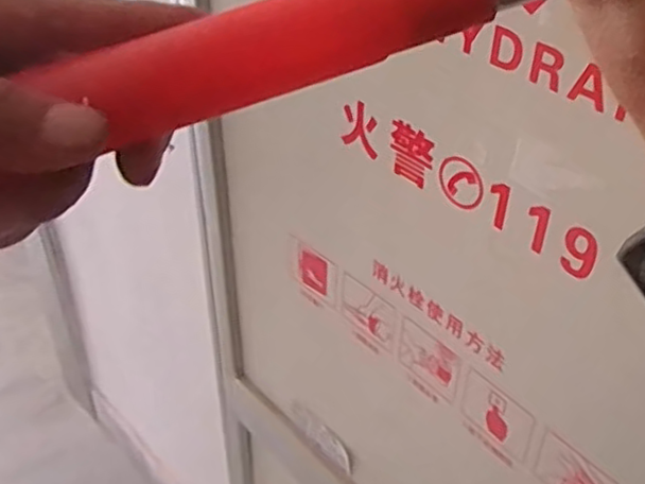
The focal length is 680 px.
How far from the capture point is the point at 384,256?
60.4cm

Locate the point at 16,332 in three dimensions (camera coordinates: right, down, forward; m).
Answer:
(-0.777, 0.215, 2.041)

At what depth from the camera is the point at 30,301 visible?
2.027 meters

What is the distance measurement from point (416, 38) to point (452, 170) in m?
0.295

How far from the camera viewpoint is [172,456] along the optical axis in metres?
1.547

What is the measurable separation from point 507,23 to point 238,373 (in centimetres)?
67.1

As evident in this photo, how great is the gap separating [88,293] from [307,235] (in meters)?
0.883

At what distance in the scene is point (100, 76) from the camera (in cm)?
19.9

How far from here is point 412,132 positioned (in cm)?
50.3

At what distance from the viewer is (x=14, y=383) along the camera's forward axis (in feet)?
6.952

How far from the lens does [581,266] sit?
0.427 m

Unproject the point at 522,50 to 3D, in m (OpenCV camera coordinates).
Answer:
(0.124, -0.118, 0.395)

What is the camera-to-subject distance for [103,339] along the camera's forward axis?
1483mm

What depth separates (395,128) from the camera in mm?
516

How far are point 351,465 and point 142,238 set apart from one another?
2.439ft

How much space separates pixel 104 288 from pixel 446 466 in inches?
34.86

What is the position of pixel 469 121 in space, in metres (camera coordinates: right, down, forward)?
(0.103, -0.084, 0.456)
